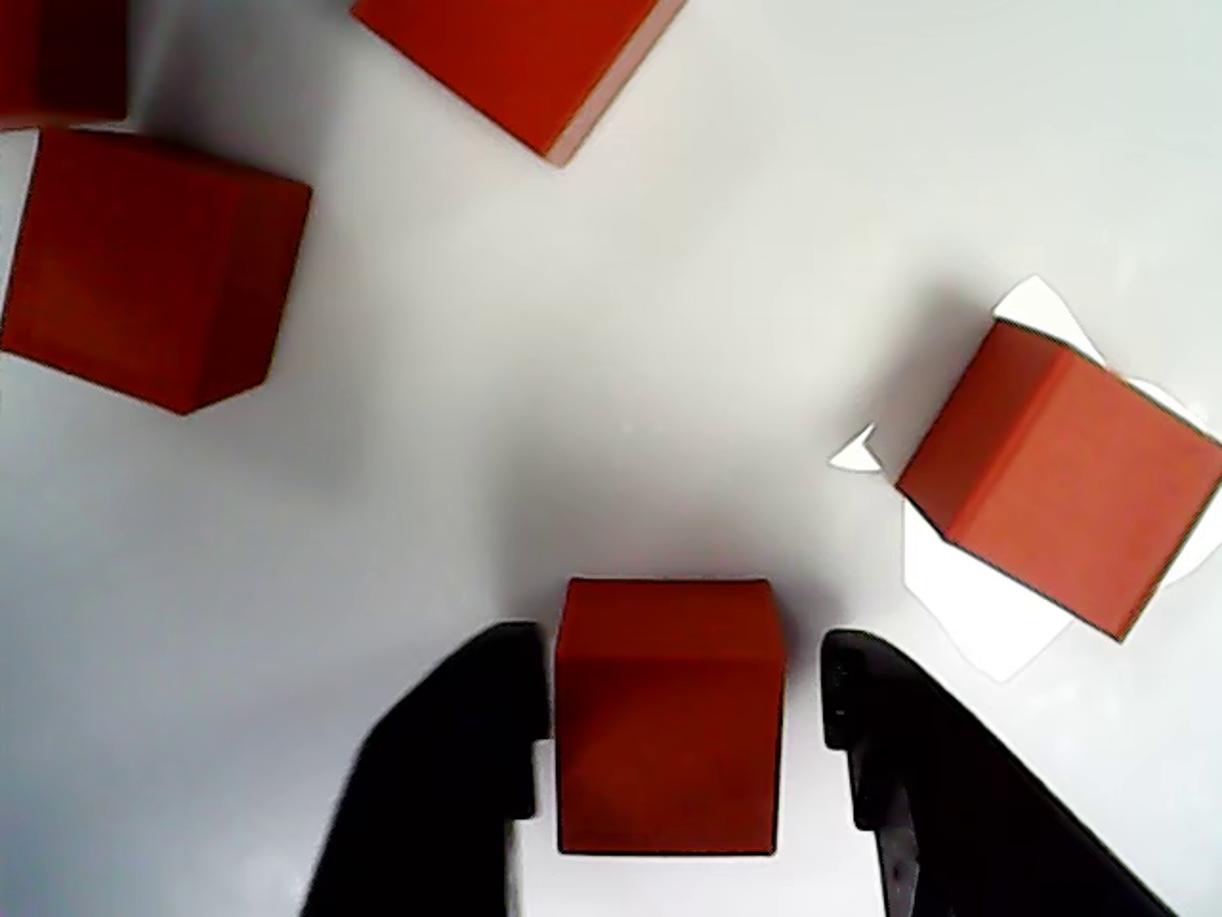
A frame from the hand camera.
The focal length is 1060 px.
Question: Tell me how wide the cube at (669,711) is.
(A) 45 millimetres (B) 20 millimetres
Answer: B

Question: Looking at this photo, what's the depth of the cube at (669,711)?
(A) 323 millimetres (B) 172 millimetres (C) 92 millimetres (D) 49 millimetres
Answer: C

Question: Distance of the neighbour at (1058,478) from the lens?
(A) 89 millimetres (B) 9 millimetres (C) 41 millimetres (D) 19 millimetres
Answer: A

